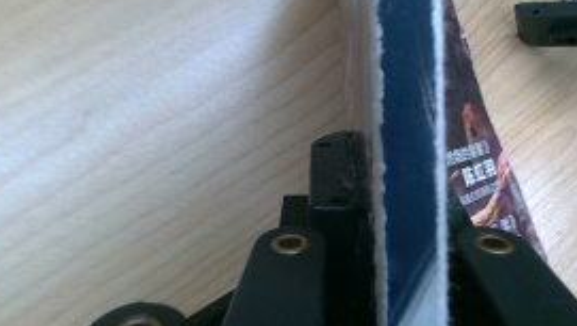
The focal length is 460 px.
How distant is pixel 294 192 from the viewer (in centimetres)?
19.2

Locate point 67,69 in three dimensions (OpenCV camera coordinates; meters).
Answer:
(-0.088, -0.038, 0.189)

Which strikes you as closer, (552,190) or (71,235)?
(71,235)

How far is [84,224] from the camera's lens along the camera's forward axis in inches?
6.98

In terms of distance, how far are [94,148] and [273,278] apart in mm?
138

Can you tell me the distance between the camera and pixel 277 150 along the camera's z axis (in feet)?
0.641

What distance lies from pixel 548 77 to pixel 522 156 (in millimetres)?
48

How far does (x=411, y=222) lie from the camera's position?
0.176 feet

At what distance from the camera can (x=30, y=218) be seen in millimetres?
175

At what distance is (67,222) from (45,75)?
0.195 ft

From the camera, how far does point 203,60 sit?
199mm

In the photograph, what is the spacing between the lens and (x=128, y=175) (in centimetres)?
18.4

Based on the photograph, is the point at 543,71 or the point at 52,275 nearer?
the point at 52,275

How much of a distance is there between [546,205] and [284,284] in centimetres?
18.7

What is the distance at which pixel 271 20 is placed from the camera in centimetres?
20.9

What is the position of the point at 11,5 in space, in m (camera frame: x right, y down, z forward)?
(-0.112, -0.064, 0.192)

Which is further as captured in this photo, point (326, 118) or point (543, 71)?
point (543, 71)
